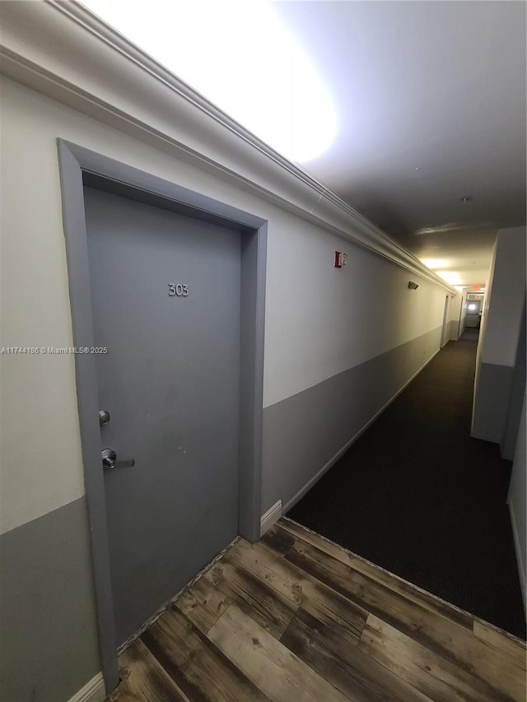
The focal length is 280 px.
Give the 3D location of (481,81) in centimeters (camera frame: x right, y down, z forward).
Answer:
(79, -98, 103)

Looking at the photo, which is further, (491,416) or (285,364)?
(491,416)

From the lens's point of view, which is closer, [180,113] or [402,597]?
[180,113]

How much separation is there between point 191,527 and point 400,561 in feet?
4.43

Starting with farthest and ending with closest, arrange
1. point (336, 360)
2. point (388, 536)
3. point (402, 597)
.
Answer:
point (336, 360) → point (388, 536) → point (402, 597)

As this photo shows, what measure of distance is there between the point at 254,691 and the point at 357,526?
120 cm

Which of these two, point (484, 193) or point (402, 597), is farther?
point (484, 193)

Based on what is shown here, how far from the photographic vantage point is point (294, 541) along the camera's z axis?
1.93 m

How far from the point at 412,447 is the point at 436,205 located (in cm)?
255

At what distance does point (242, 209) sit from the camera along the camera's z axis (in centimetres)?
146

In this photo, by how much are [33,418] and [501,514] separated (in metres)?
3.15

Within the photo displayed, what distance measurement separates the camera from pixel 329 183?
6.42ft

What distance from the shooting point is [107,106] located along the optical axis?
0.85 m

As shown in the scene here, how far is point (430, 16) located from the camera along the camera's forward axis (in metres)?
0.79

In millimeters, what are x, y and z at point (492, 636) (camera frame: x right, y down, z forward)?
(1118, 1399, 1381)

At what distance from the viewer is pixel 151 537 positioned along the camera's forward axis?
4.55 feet

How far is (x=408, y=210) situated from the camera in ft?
8.21

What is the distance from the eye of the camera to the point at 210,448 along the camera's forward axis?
64.8 inches

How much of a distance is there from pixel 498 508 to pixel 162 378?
287 centimetres

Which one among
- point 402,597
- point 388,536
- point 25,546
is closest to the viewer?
point 25,546

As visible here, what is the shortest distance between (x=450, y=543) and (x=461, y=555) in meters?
0.10

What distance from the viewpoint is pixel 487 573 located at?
1.74m

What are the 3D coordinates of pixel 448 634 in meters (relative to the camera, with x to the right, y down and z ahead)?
(0.91, 1.39, 1.38)
